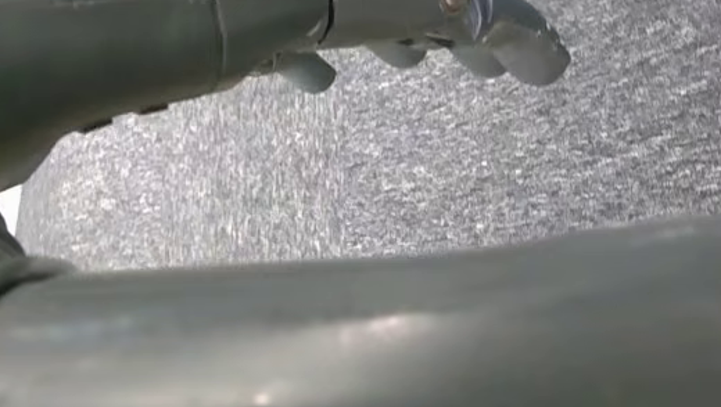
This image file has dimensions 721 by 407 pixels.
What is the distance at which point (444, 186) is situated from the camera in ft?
1.051

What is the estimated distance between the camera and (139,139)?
0.405 m

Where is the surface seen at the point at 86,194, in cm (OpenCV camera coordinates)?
(-19.2, -0.7, 42.2)

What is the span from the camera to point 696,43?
270mm

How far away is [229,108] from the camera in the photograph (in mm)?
376

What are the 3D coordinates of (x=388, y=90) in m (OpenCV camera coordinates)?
(0.016, -0.064, 0.338)

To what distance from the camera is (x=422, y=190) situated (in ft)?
1.065

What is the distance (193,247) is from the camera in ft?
1.234

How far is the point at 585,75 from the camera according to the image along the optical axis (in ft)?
0.968

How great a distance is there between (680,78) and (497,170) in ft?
0.314

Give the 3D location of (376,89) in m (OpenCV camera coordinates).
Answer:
(0.009, -0.066, 0.341)

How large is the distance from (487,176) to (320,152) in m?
0.098

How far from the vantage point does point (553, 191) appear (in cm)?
29.6

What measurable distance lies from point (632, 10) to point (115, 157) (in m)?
0.333

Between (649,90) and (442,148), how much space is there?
4.15 inches

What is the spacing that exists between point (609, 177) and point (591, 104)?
0.038 metres

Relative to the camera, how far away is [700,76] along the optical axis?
26.8 cm

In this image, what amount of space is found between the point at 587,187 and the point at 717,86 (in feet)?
0.237
